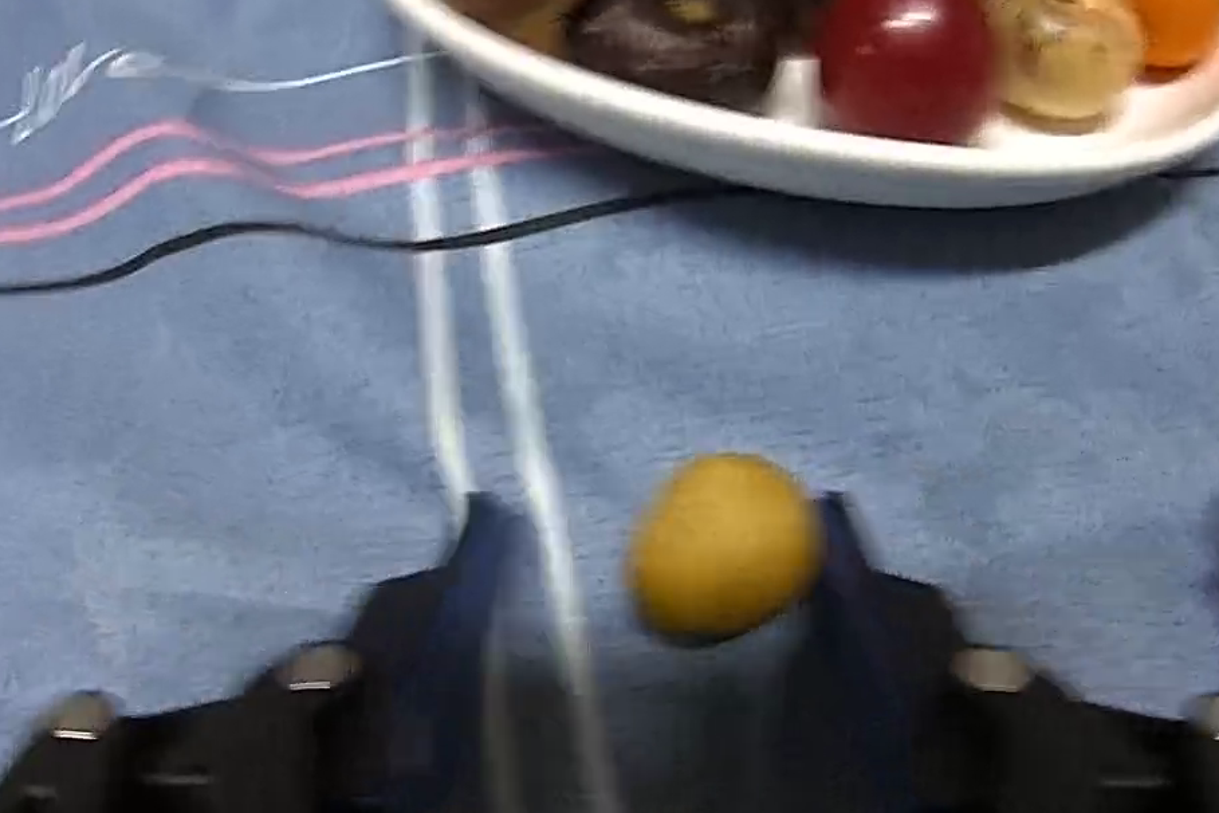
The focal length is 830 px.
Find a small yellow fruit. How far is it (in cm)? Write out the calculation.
Position in the image: (730, 542)
Edge pixels: (630, 548), (821, 548)
Size in the image = 821 - 630 = 191 px
True size ≈ 2.6 cm
Depth = focal length * true size / size in the image = 830 * 2.6 / 191 = 11.3 cm
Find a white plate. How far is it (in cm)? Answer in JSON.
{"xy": [1103, 154], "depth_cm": 12.9}
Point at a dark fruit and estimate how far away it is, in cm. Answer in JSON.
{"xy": [901, 40], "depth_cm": 14.4}
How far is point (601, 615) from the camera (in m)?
0.117
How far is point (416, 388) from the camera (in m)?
0.140
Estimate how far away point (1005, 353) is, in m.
0.145
